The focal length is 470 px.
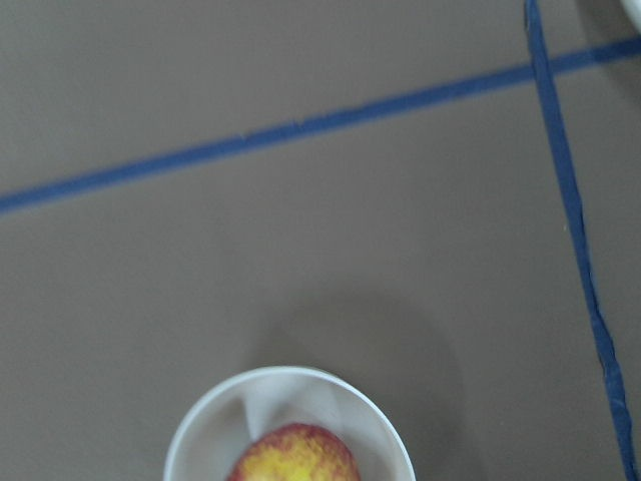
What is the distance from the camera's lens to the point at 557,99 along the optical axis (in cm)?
25.2

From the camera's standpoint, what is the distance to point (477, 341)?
0.255 metres

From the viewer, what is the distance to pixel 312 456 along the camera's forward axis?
0.234 meters

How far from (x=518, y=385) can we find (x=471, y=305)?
0.050 m

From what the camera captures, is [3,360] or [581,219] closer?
[581,219]

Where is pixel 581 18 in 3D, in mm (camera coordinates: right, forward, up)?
(141, 250, 121)

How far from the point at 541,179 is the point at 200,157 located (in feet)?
0.622

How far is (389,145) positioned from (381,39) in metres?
0.059

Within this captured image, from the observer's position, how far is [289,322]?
264 mm

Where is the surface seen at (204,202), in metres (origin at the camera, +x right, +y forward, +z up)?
(-0.067, 0.268, 0.023)

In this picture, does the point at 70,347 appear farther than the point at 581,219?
Yes

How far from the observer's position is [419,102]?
258 mm

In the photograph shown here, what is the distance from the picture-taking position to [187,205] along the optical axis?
0.269 metres

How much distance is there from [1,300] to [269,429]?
17.9cm

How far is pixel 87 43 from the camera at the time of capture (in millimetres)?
273

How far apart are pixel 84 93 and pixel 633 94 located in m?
0.308

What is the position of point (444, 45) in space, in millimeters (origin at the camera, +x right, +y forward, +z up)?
(68, 256, 109)

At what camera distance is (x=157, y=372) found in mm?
270

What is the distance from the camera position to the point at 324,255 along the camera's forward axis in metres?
0.262

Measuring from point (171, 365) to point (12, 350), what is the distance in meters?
0.099
